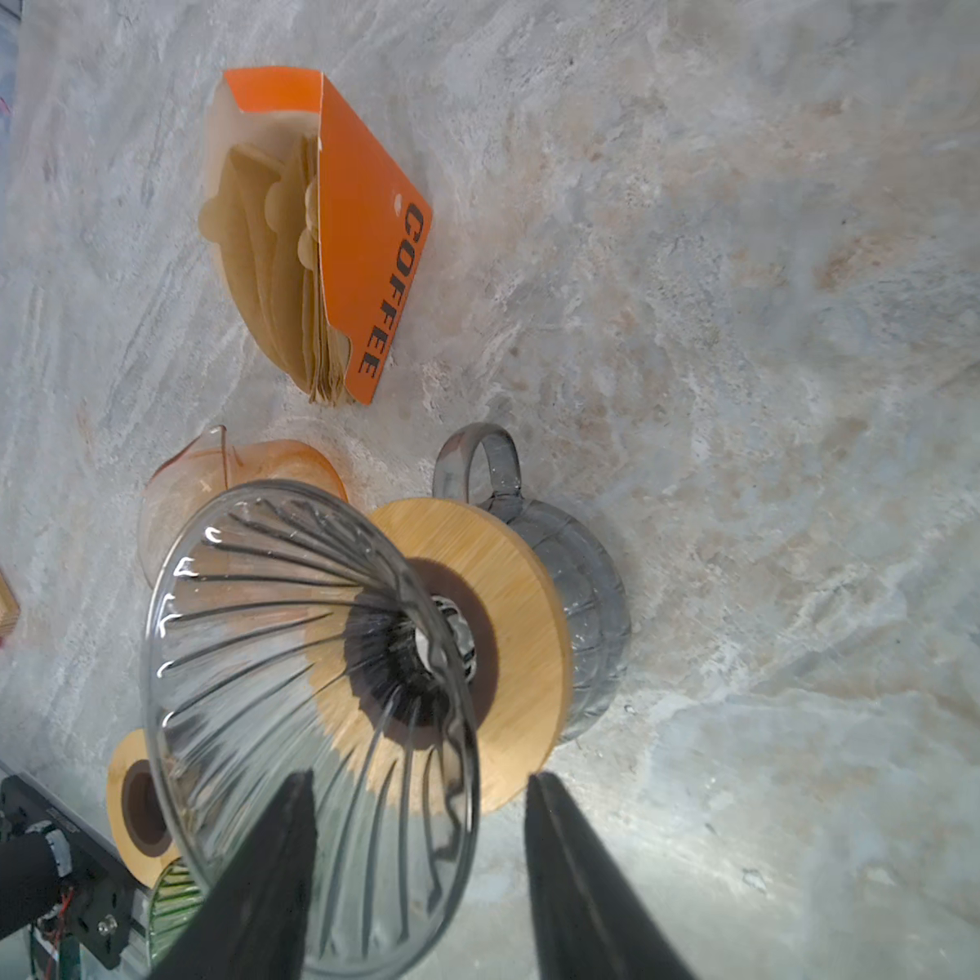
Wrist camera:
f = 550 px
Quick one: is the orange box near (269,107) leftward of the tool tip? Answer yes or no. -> Yes.
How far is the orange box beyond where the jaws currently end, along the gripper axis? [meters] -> Roughly 0.216 m.
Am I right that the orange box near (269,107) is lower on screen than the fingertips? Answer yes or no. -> No.
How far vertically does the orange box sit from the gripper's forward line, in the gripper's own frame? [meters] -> 0.118 m up.
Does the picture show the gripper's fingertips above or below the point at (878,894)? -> Above.
